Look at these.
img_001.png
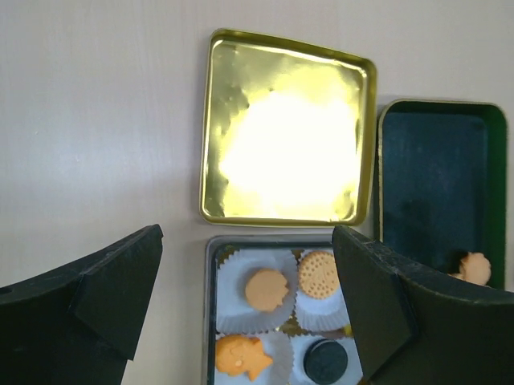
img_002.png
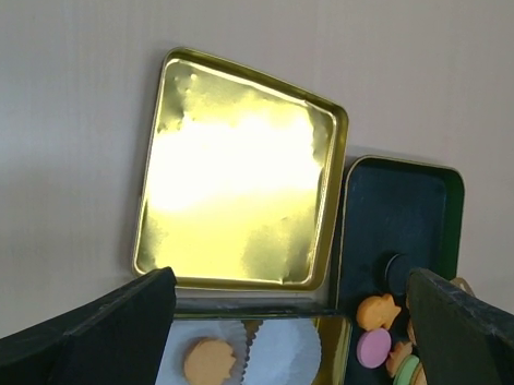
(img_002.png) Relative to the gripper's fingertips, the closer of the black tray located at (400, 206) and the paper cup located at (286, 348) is the paper cup.
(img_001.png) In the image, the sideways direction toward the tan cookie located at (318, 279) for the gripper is right.
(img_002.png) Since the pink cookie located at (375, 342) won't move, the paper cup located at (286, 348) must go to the right in the image to meet it.
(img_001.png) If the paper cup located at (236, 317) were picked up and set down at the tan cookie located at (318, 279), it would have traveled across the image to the right.
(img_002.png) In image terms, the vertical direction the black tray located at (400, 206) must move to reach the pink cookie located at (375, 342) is down.
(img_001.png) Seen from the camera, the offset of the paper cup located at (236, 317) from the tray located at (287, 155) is 5.0 cm left, 15.3 cm down and 1.8 cm back.
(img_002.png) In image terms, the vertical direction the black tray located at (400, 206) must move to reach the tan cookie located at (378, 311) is down.
